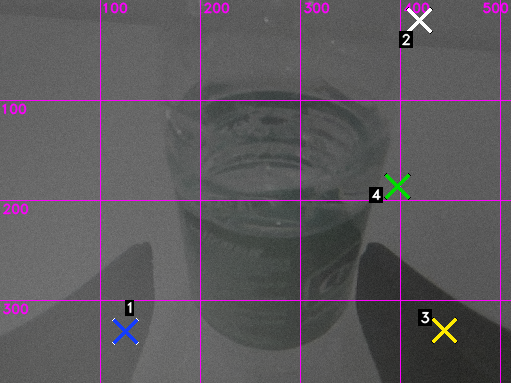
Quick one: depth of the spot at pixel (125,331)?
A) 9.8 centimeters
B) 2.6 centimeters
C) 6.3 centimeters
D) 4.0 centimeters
A
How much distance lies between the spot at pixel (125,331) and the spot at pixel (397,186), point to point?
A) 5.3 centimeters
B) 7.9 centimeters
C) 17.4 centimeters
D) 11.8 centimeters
C
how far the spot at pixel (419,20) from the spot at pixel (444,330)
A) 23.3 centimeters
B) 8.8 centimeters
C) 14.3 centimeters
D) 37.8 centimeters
D
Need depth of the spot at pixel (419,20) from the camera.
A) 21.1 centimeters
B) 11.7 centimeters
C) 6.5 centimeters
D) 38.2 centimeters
D
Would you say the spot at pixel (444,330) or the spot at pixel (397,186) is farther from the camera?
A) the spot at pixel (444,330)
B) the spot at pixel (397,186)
B
